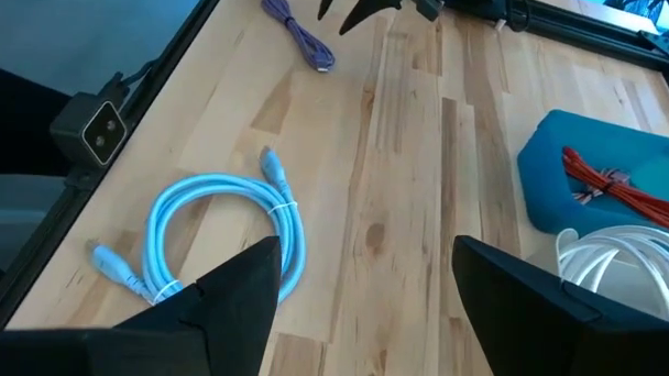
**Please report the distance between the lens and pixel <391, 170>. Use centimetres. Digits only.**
38.0

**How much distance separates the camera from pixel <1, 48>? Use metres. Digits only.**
1.331

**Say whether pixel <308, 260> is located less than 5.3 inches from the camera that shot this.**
No.

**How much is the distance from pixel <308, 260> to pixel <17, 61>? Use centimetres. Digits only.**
160.9

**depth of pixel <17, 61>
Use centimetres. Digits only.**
131.3

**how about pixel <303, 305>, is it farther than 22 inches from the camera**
No.

